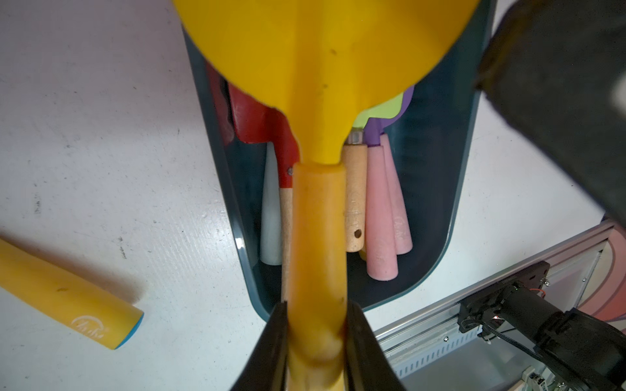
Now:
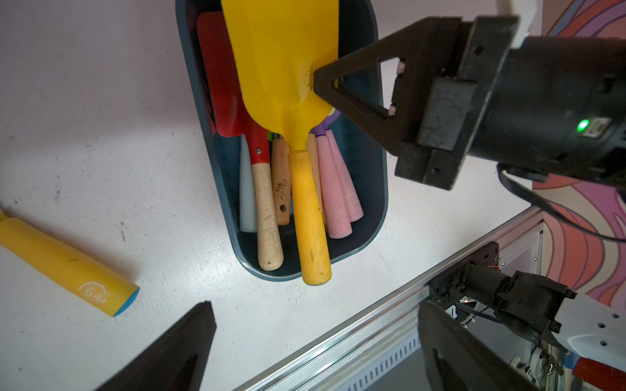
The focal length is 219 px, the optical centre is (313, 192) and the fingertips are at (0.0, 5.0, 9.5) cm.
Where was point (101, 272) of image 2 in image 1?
[96, 301]
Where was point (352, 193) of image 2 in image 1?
[403, 220]
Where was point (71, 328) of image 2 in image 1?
[74, 342]
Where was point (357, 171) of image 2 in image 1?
[412, 189]
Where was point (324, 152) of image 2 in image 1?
[376, 170]
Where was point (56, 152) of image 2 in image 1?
[28, 155]
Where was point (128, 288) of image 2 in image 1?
[131, 317]
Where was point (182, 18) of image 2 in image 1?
out of view
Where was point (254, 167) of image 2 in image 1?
[284, 192]
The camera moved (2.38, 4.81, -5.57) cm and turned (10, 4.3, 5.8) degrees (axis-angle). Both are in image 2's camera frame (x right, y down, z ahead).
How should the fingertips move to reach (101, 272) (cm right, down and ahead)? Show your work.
Same point in image 1: (96, 301)
Lens distortion: small
With the camera's turn undone = (96, 301) rotated by (-10, -4.3, -5.8) degrees = (46, 396)
Disparity in y = 396 - 272 = 124 px
Pixels from centre = 396 - 192 = 204 px
Depth = (focal length · move down - pixels from centre · move ahead) / disparity = (219 · 4.81 - 204 · (-5.57)) / 124 = (1053.39 - (-1136.28)) / 124 = 2189.67 / 124 = 17.7 cm
Right of the camera ≈ -17.3 cm
Down from the camera ≈ 6.1 cm
Offset = (right, down, depth) - fingertips = (-17.3, 6.1, 17.7) - (0.0, 5.0, 9.5) = (-17.3, 1.1, 8.2) cm
Between the fingers? no
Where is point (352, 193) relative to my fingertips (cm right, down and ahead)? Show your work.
Same point in image 1: (403, 220)
Lens distortion: small
With the camera's turn undone = (403, 220) rotated by (-10, -4.3, -5.8) degrees = (391, 250)
Disparity in y = 250 - 193 = 57 px
Pixels from centre = 250 - 192 = 58 px
Depth = (focal length · move down - pixels from centre · move ahead) / disparity = (219 · 4.81 - 58 · (-5.57)) / 57 = (1053.39 - (-323.06)) / 57 = 1376.45 / 57 = 24.1 cm
Right of the camera = (x - centre x) · depth / focal length = (352 - 313) · 24.1 / 219 = 4.3 cm
Down from the camera = (y - centre y) · depth / focal length = (193 - 192) · 24.1 / 219 = 0.1 cm
Offset = (right, down, depth) - fingertips = (4.3, 0.1, 24.1) - (0.0, 5.0, 9.5) = (4.3, -4.9, 14.6) cm
Between the fingers? no
